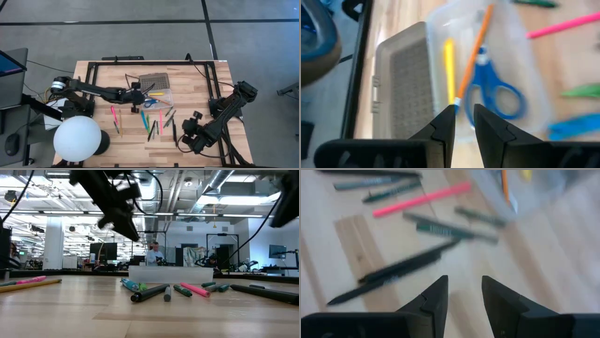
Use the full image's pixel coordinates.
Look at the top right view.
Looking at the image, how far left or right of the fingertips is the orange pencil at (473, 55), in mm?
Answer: Right 22 mm
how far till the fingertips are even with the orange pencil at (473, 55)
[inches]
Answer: 5.2 in
